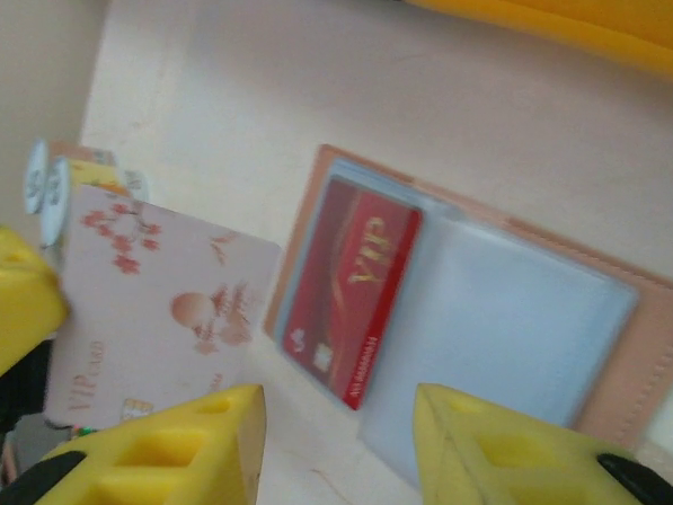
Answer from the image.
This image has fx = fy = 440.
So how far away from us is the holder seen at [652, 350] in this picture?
Around 0.113m.
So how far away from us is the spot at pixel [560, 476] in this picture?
Around 0.060m.
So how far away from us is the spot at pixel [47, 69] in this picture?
Around 0.537m.
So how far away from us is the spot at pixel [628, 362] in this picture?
Around 0.116m.
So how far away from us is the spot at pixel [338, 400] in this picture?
Around 0.201m.
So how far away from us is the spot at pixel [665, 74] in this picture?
Around 0.097m.
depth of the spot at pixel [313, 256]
0.203m.
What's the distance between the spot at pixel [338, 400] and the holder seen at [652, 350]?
The distance is about 0.126m.
